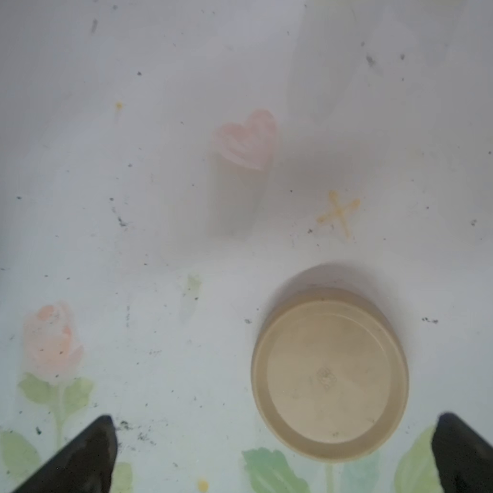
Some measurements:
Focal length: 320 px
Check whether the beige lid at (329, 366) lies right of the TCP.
Yep
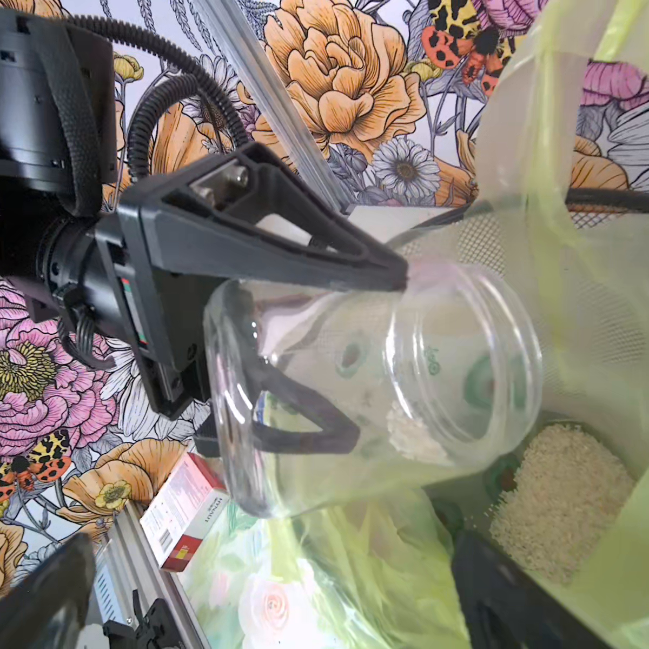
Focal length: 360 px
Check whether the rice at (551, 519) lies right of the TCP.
Yep
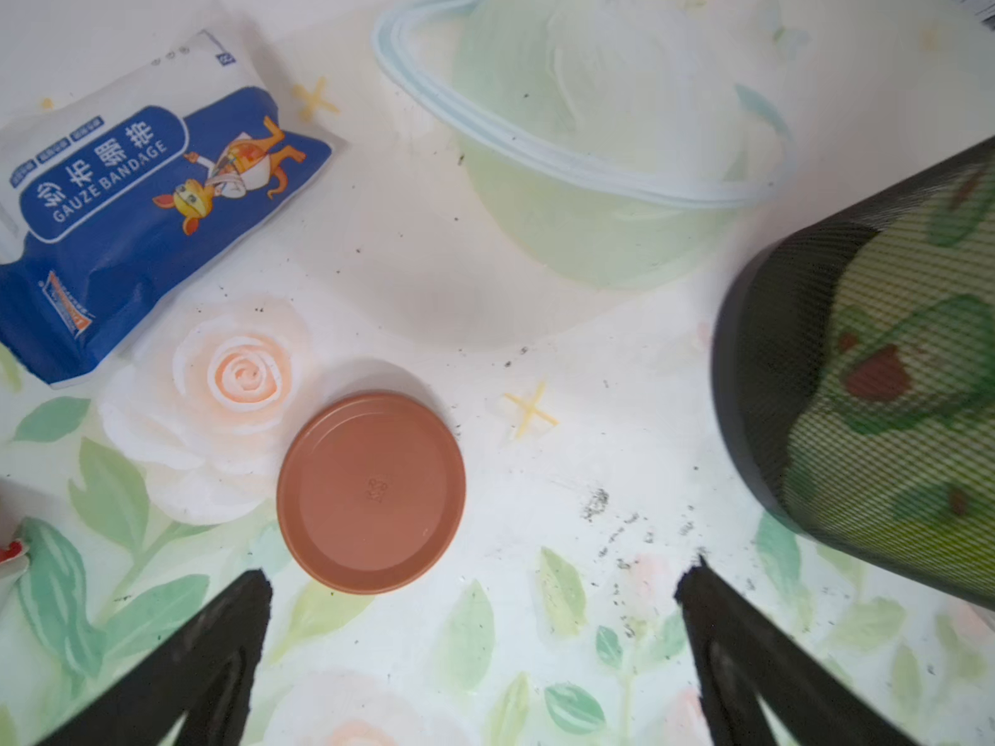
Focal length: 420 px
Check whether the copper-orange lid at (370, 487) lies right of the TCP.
Nope
